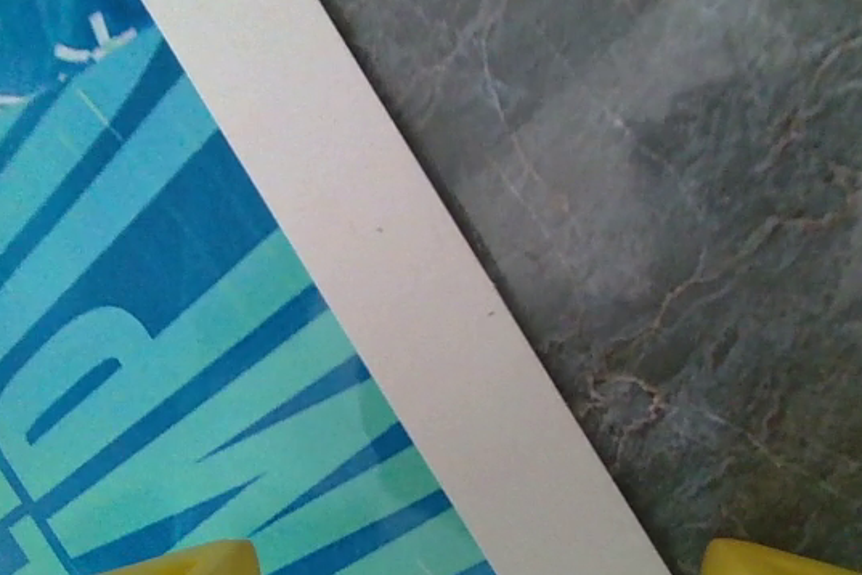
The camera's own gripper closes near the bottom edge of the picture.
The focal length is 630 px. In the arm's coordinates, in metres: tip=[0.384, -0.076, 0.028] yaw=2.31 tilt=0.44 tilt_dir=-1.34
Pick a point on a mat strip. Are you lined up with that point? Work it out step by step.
Mat strip: at (439, 357)
Where the gripper would land: (500, 542)
Gap right in the picture ≈ -0.010 m
Gap up in the picture ≈ 0.031 m
Picture right, in the arm's axes = (cos(yaw), sin(yaw)) = (cos(2.31), sin(2.31)) = (-0.674, 0.739)
Picture up, in the arm's axes = (-sin(yaw), cos(yaw)) = (-0.739, -0.674)
Move = gap right × picture right + gap up × picture up = -0.010 × (-0.674, 0.739) + 0.031 × (-0.739, -0.674) = (-0.016, -0.028) m
New position = tip + move = (0.384, -0.076) + (-0.016, -0.028) = (0.368, -0.104) m
Distance to move = √((-0.016)² + (-0.028)²) = 0.032 m
Lined up (within 0.02 m)? 0.032 ≥ 0.02, so no
